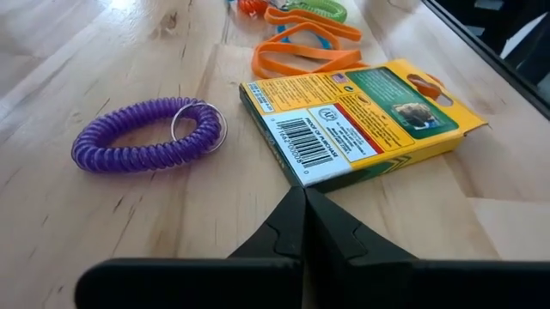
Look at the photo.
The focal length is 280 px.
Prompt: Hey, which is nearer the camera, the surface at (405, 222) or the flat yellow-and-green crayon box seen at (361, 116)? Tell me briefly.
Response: Should be the surface at (405, 222).

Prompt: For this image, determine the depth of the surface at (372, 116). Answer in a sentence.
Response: It's about 4.5 in away.

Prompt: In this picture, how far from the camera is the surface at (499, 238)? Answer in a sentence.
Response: That's 3.7 in.

